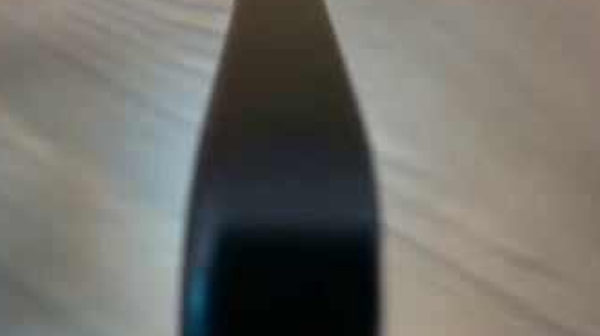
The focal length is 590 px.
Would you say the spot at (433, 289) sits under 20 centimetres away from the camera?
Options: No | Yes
No
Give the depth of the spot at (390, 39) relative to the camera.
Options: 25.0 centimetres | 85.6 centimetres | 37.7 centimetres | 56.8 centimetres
37.7 centimetres
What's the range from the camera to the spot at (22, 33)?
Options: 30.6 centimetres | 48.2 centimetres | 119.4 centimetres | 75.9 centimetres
30.6 centimetres
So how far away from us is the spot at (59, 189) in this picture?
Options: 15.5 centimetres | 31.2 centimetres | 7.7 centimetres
31.2 centimetres
